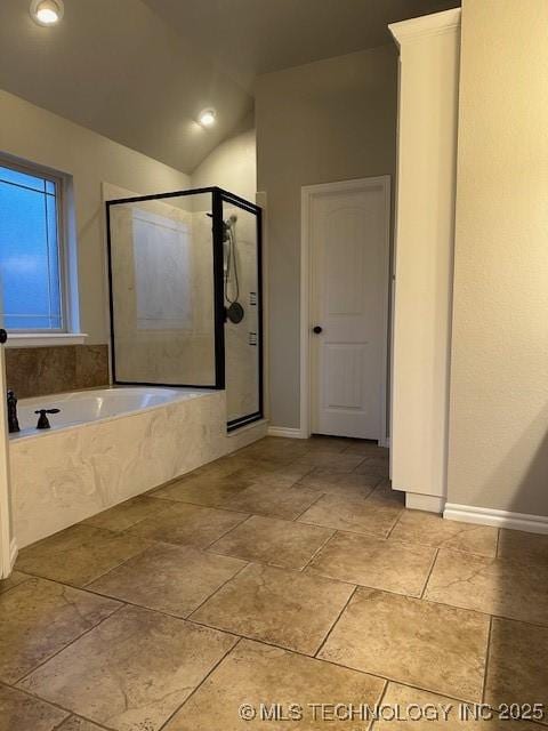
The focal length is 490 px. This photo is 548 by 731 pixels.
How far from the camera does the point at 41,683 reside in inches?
50.9

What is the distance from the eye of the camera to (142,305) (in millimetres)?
3895

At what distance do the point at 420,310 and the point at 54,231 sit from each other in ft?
8.56

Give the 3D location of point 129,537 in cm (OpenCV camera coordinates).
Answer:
(-64, 76, 218)

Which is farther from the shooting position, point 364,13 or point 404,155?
point 364,13

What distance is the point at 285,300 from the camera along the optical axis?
400 cm

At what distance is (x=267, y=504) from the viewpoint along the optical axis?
257 cm

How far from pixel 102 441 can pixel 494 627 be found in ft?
6.08

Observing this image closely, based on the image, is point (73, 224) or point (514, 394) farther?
point (73, 224)

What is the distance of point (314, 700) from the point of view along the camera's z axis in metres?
1.22

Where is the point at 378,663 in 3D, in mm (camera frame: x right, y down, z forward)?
(288, 821, 1364)

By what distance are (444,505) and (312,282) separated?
6.89 ft

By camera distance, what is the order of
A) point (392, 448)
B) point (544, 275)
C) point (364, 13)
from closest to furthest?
point (544, 275)
point (392, 448)
point (364, 13)

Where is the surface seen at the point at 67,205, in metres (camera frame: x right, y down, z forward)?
(-1.46, -1.13, 3.49)

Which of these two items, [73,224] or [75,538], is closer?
[75,538]

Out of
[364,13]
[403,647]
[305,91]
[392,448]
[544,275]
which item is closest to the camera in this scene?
[403,647]

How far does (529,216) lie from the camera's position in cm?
213

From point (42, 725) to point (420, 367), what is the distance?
1971 millimetres

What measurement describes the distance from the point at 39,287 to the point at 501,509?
10.3ft

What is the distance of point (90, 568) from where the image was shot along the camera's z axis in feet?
6.26

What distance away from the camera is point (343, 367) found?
12.9 ft

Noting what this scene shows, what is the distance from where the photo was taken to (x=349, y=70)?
364 centimetres

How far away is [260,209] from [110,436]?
2.30 m
